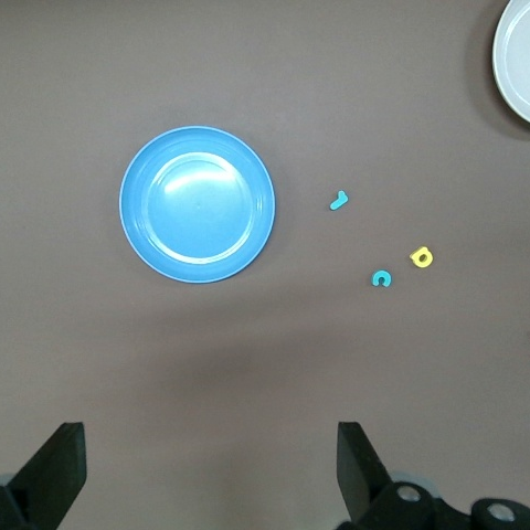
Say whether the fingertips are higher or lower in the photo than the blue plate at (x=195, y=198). Lower.
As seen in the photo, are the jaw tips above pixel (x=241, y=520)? Yes.
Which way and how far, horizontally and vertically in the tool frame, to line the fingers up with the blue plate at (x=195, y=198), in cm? Left: 4.8 cm and up: 12.1 cm.
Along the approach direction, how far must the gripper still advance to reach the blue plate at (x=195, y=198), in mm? 408 mm.
